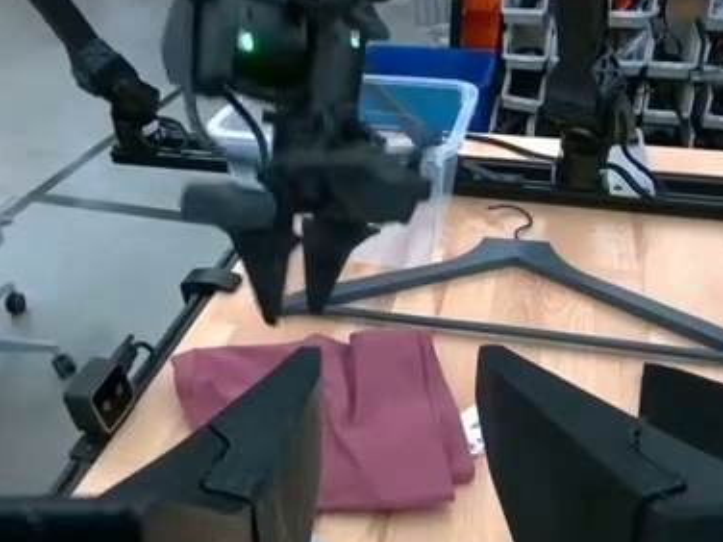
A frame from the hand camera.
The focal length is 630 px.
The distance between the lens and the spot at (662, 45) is 2250 millimeters.
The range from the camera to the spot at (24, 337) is 1783 millimeters.
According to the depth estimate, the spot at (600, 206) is 757 millimeters from the camera.
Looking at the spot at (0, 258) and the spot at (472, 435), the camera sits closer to the spot at (472, 435).
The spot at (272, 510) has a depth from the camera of 65 millimeters.
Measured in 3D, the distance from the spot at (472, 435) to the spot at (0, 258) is 2340 millimeters.
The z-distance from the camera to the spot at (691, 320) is 575 millimeters.
